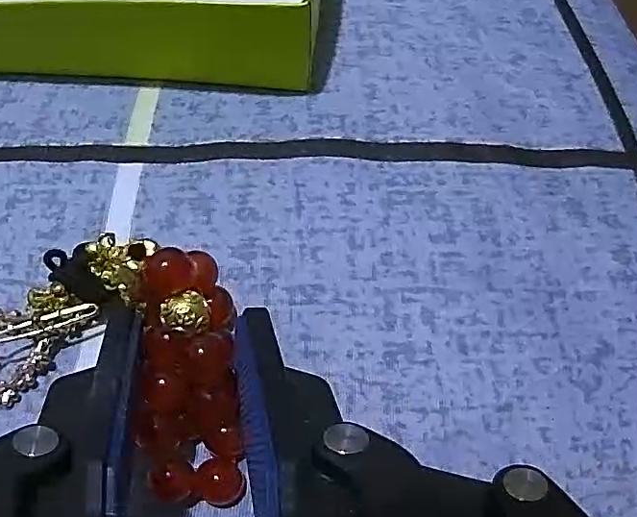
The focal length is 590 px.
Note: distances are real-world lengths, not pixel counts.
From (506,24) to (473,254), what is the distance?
10.3 centimetres

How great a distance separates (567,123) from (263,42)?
100mm

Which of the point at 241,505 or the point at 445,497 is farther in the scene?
the point at 241,505

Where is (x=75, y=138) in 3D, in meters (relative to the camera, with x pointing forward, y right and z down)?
(0.166, -0.073, -0.036)

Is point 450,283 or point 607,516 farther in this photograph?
point 450,283

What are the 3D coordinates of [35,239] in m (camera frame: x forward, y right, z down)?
(0.146, -0.076, -0.004)

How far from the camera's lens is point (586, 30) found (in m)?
0.203

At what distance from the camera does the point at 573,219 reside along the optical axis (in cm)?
15.7

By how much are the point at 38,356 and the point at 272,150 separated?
85 mm

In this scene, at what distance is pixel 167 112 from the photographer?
0.173m

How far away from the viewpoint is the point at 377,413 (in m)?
0.128

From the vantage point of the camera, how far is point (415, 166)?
0.540 feet

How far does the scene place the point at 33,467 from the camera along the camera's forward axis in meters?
0.066

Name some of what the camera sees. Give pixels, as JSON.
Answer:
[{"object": "red bead bracelet", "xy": [188, 381]}]

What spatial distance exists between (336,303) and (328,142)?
0.050 m

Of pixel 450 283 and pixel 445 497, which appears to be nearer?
pixel 445 497

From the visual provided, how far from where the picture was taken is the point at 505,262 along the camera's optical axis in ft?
0.490

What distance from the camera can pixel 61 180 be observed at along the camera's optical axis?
0.157 meters
